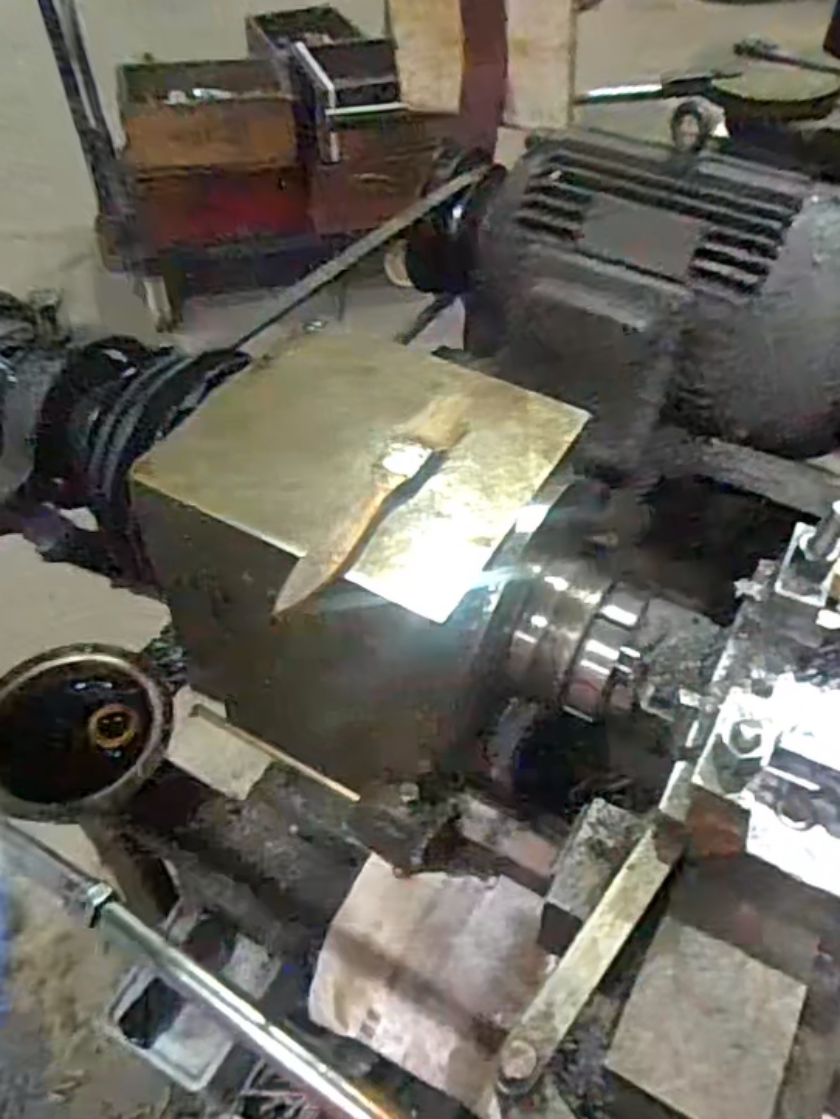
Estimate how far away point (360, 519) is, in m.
0.393
